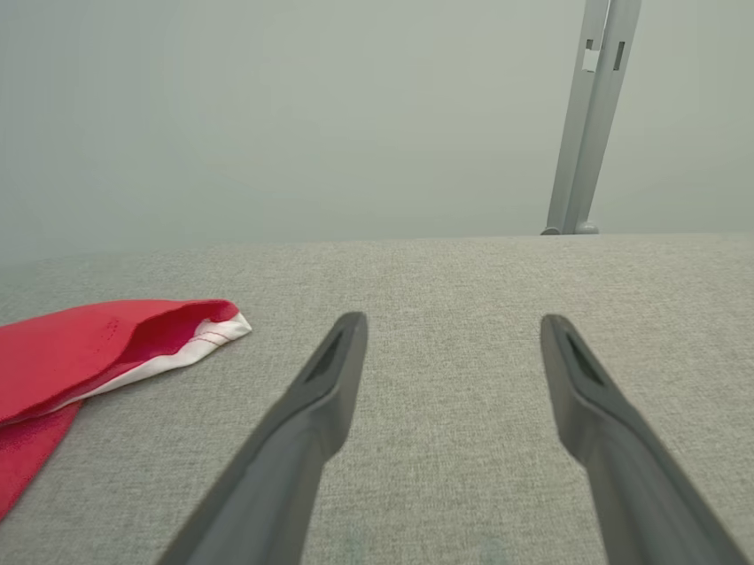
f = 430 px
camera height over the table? 155 millimetres
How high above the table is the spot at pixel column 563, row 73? 81 millimetres
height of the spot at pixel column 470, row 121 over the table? 18 millimetres
